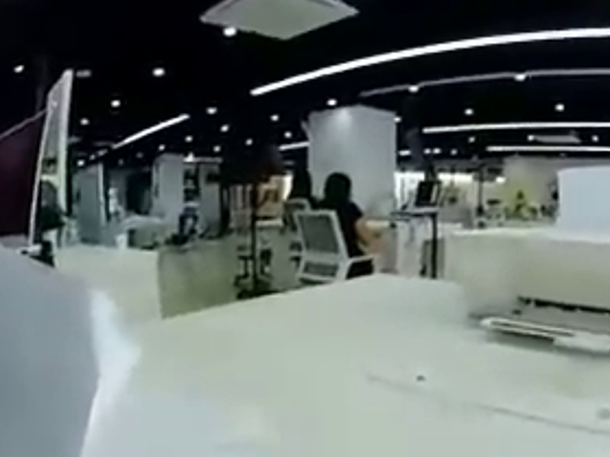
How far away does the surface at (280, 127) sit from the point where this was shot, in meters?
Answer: 5.865 meters
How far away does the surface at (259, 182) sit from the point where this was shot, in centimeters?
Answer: 518.9 centimeters
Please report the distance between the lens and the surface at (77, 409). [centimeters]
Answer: 22.8 centimeters
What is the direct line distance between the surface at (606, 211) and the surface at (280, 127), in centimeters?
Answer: 532.9 centimeters
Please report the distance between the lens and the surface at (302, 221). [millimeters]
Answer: 3345 millimeters
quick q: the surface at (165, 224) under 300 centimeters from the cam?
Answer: no
